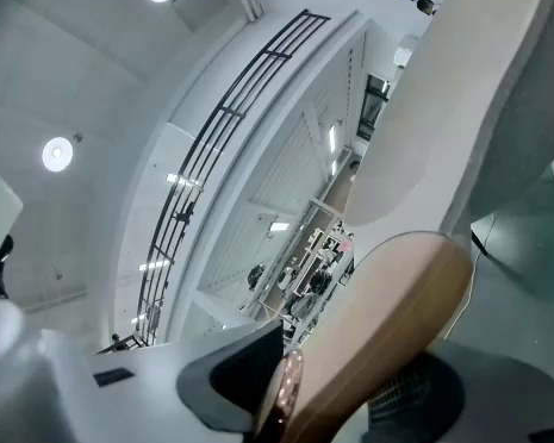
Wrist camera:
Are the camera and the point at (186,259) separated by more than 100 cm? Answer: yes
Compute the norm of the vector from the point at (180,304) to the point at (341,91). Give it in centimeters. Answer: 525.7 cm
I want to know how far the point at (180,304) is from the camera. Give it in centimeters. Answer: 264.5 cm
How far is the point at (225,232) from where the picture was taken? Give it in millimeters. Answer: 2547 mm
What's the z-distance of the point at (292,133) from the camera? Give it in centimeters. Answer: 304.3 cm
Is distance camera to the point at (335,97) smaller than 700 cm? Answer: yes
